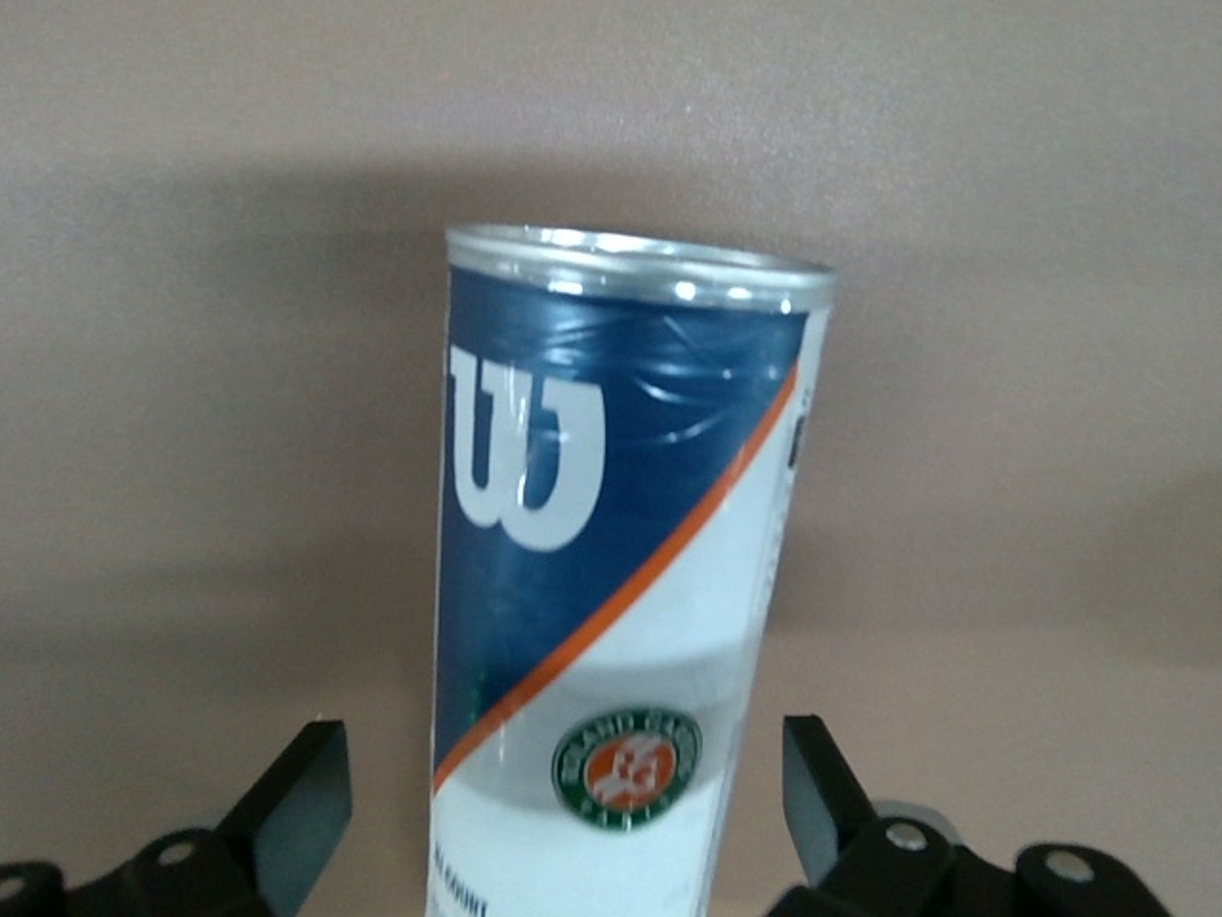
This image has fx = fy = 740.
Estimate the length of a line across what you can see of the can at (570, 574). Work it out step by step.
True size ≈ 6.6 cm
Edge pixels: (438, 570), (772, 581)
Apparent size = √((772 - 438)² + (581 - 570)²) = 334 px
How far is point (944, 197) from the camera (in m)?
0.18
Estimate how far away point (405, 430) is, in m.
0.19
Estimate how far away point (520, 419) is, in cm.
12.1
